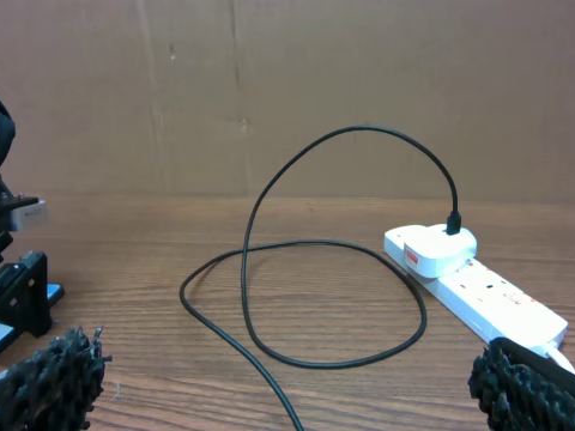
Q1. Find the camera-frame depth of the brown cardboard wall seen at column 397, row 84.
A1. About 54.7 centimeters.

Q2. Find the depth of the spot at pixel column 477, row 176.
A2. About 58.3 centimeters.

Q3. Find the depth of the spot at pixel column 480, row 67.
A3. About 52.0 centimeters.

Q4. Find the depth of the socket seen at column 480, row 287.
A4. About 35.8 centimeters.

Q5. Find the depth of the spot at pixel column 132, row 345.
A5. About 35.4 centimeters.

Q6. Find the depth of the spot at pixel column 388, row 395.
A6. About 29.1 centimeters.

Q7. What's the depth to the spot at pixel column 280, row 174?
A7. About 57.2 centimeters.

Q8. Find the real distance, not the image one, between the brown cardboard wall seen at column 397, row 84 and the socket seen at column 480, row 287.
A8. About 31.8 centimeters.

